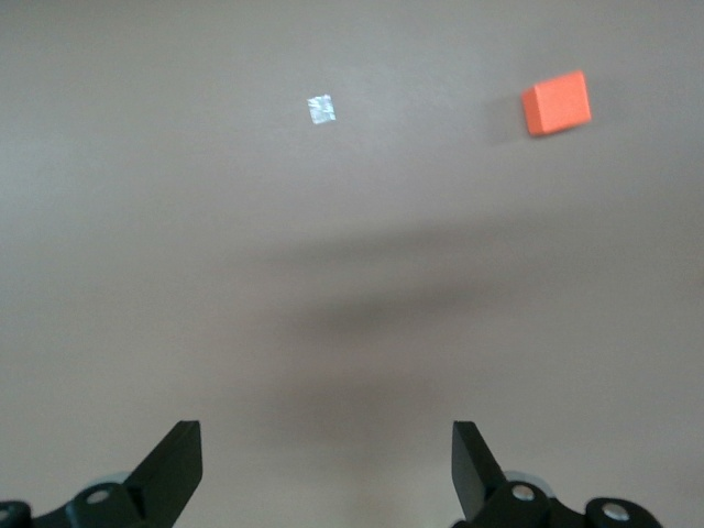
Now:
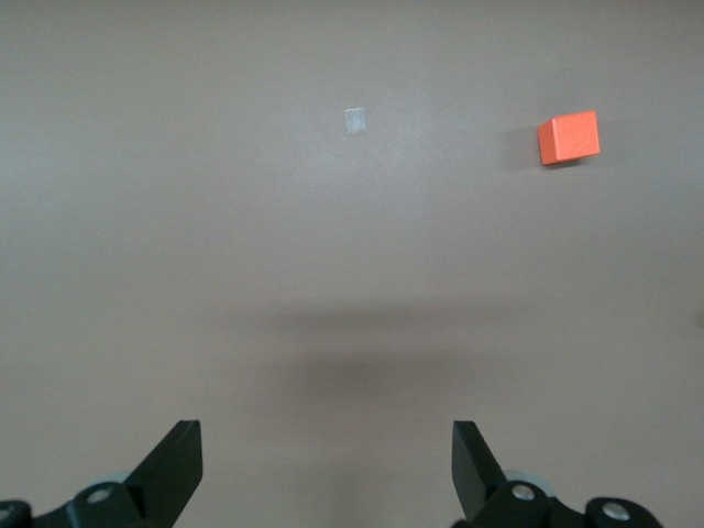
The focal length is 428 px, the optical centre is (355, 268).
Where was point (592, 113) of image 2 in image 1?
[579, 75]
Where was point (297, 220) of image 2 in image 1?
[274, 223]
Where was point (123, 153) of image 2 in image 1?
[83, 173]
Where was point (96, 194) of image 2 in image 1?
[63, 218]
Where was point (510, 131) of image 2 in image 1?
[492, 102]
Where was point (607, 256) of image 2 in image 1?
[606, 226]
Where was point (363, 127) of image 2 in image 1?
[331, 116]
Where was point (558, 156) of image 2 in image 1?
[545, 127]
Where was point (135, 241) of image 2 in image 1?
[112, 262]
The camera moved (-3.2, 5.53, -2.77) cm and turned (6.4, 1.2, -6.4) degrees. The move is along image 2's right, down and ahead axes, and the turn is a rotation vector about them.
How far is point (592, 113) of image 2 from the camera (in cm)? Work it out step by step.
Same point in image 1: (579, 75)
Lens distortion: small
With the camera's turn undone = (579, 75) rotated by (-6.4, -1.2, 6.4) degrees = (576, 156)
Shift in y = 156 - 113 = 43 px
Pixels from centre = 156 - 268 = -112 px
Depth = (focal length × move down - pixels from centre × move ahead) / shift = (428 × 5.53 - (-112) × (-2.77)) / 43 = (2366.84 - 310.24) / 43 = 2056.6 / 43 = 47.8 cm
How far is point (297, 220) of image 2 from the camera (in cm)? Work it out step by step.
Same point in image 1: (274, 223)
Lens distortion: small
With the camera's turn undone = (274, 223) rotated by (-6.4, -1.2, 6.4) degrees = (268, 262)
Shift in y = 262 - 220 = 42 px
Pixels from centre = 262 - 268 = -6 px
Depth = (focal length × move down - pixels from centre × move ahead) / shift = (428 × 5.53 - (-6) × (-2.77)) / 42 = (2366.84 - 16.62) / 42 = 2350.22 / 42 = 56.0 cm
